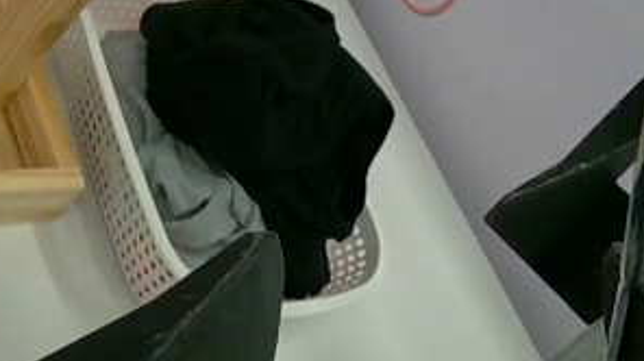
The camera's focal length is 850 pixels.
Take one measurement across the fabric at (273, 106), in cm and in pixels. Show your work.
Physical size ≈ 22.0 cm
Edge pixels: (197, 0), (356, 221)
Size in the image = √((356 − 197)² + (221 − 0)²) = 272 px
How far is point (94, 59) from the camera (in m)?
0.63
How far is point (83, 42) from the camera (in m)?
0.64
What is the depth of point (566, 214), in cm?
31.9
